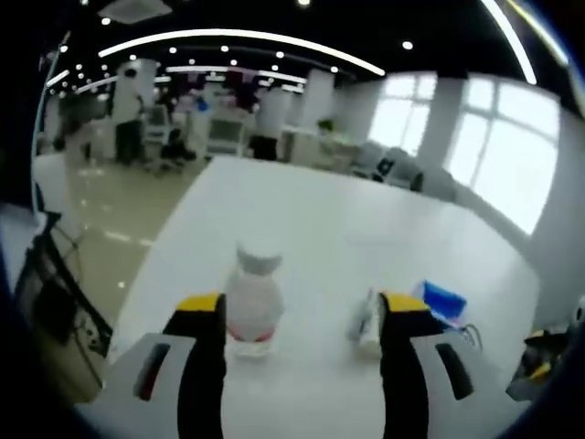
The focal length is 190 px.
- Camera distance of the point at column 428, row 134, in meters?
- 2.553 m.
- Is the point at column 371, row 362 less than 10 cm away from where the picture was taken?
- No.
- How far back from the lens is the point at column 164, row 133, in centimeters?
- 193.6 cm.
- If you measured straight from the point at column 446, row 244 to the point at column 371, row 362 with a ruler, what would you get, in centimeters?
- 65.4 cm.
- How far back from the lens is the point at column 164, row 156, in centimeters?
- 230.9 cm.
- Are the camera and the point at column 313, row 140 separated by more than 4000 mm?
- No.
